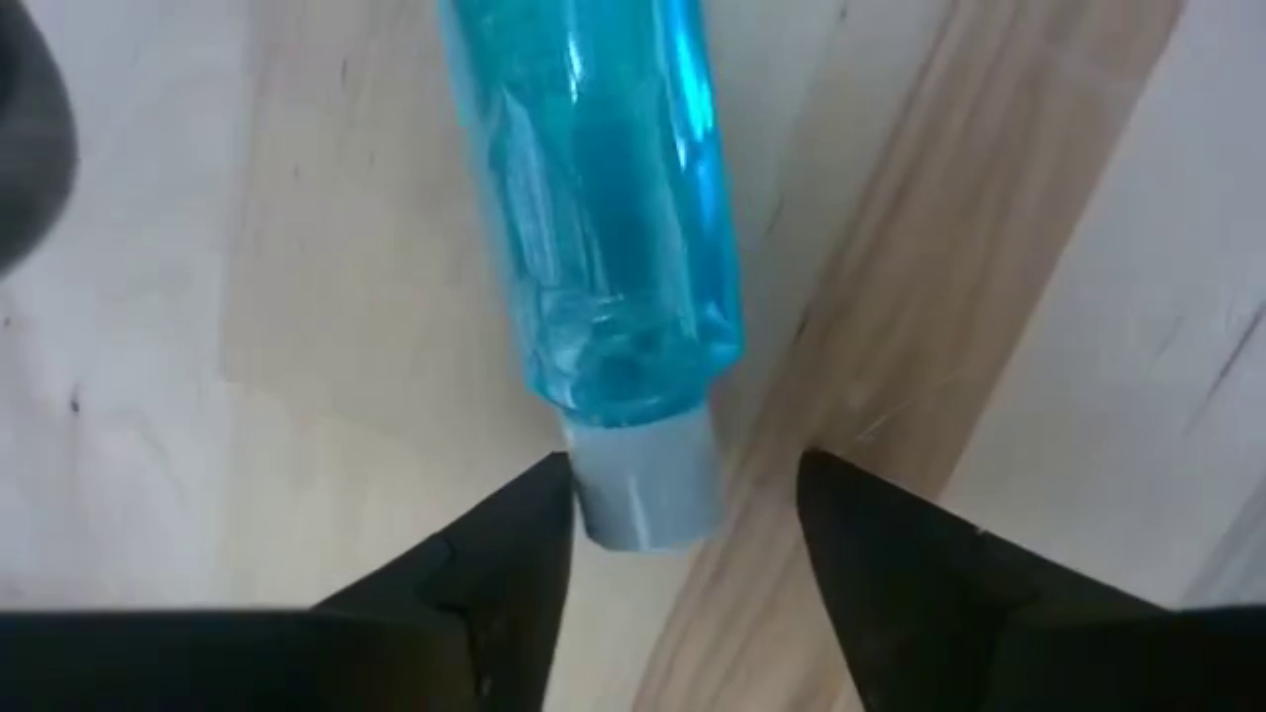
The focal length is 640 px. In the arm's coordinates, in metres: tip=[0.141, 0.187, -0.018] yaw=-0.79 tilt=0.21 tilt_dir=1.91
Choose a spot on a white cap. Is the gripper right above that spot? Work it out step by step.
White cap: pixel (647, 483)
Spot straight below the gripper: (696, 474)
Error right in the picture ~ -0.005 m
Error up in the picture ~ 0.008 m
Picture right, in the arm's axes = (cos(yaw), sin(yaw)) = (cos(-0.79), sin(-0.79)) = (0.704, -0.710)
Picture up, in the arm's axes = (-sin(yaw), cos(yaw)) = (0.710, 0.704)
Move = error right * picture right + error up * picture up = -0.005 * (0.704, -0.710) + 0.008 * (0.710, 0.704) = (0.002, 0.009) m
Goal = tip + move = (0.141, 0.187) + (0.002, 0.009) = (0.143, 0.196) m
Length of the move = sqrt(0.002**2 + 0.009**2) = 0.009 m
Lined up (within 0.02 m)? 0.009 < 0.02, so yes
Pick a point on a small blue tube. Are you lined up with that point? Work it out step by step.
Small blue tube: pixel (582, 86)
Spot straight below the gripper: (696, 474)
Error right in the picture ~ -0.012 m
Error up in the picture ~ 0.058 m
Picture right, in the arm's axes = (cos(yaw), sin(yaw)) = (cos(-0.79), sin(-0.79)) = (0.704, -0.710)
Picture up, in the arm's axes = (-sin(yaw), cos(yaw)) = (0.710, 0.704)
Move = error right * picture right + error up * picture up = -0.012 * (0.704, -0.710) + 0.058 * (0.710, 0.704) = (0.033, 0.049) m
Goal = tip + move = (0.141, 0.187) + (0.033, 0.049) = (0.174, 0.236) m
Length of the move = sqrt(0.033**2 + 0.049**2) = 0.059 m
Lined up (within 0.02 m)? 0.059 >= 0.02, so no
